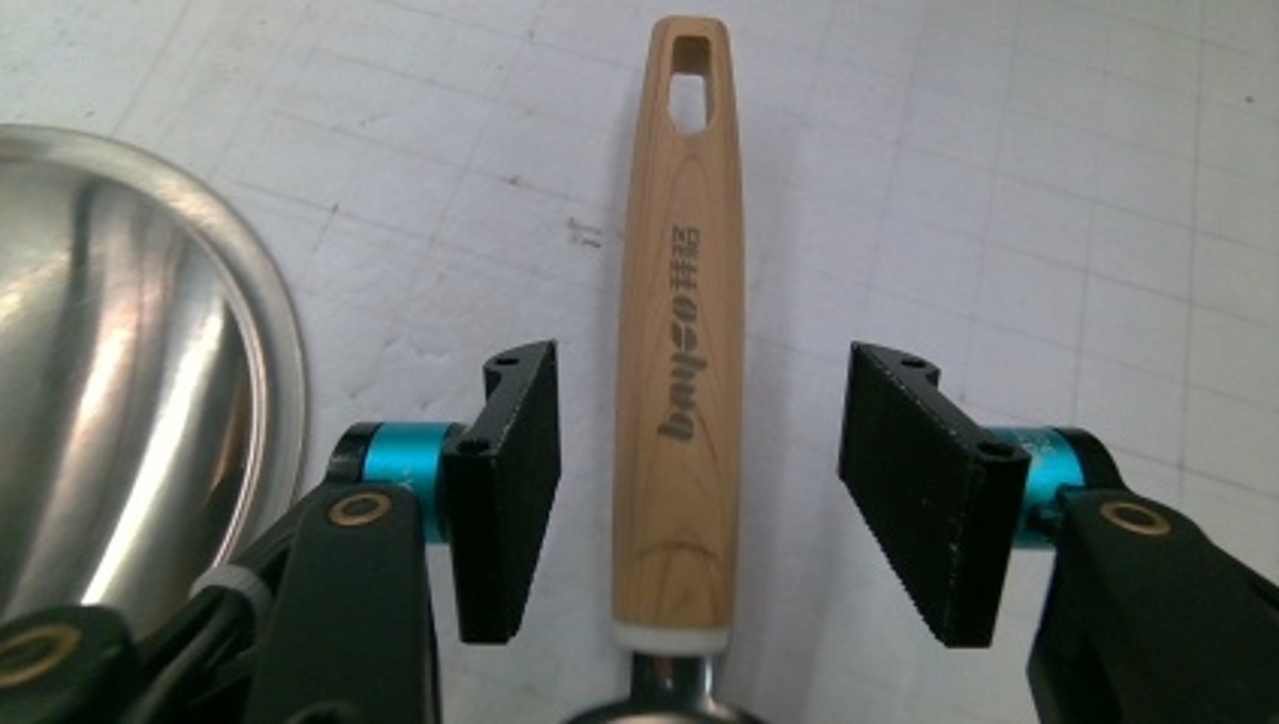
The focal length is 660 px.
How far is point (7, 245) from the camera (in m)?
0.135
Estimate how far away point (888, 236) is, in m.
0.150
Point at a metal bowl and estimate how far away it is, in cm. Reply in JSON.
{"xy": [152, 384], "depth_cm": 12.9}
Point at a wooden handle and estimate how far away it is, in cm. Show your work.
Position in the image: (677, 472)
Opposite edges: (618, 334), (739, 337)
Apparent span = √((739 − 618)² + (337 − 334)²) = 121 px
Actual span ≈ 2.2 cm
Distance = focal length × actual span ÷ apparent span = 660 × 2.2 ÷ 121 = 12.0 cm
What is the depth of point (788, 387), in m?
0.138
